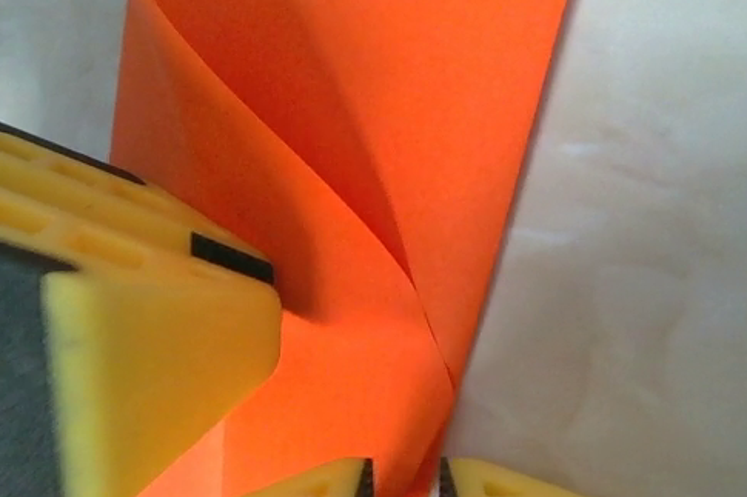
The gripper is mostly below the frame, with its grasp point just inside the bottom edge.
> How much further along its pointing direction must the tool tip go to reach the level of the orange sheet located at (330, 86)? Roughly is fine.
Roughly 3 centimeters.
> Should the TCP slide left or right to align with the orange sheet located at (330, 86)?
Left.
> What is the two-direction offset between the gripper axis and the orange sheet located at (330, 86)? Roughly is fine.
Left 1 centimeter, up 5 centimeters.
